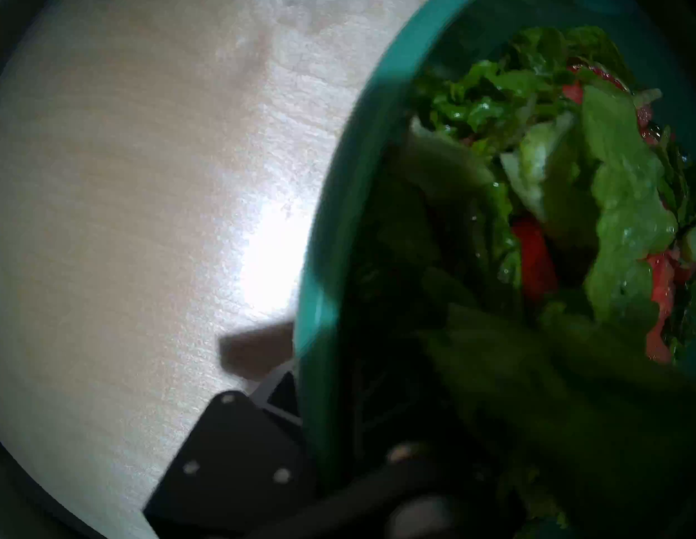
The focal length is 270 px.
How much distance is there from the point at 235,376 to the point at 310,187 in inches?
3.84

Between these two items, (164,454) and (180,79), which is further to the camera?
(164,454)

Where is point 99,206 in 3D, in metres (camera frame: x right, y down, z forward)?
(-0.125, -0.032, 0.116)

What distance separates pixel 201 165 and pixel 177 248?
4.0cm

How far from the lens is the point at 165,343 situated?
125 mm

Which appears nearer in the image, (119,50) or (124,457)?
(119,50)

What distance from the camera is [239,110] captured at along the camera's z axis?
114 millimetres

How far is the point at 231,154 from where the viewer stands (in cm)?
11.7

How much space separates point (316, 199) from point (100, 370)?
0.151 meters

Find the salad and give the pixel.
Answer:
(617, 196)

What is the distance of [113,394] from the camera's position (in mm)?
127

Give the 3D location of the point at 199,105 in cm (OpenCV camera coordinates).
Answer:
(-6.9, -7.6, 11.3)

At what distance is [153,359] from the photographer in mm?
126

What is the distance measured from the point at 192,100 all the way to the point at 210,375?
133 millimetres

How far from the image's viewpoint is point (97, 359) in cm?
12.4

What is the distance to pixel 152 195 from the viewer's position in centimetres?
11.7

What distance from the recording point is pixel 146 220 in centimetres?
11.8
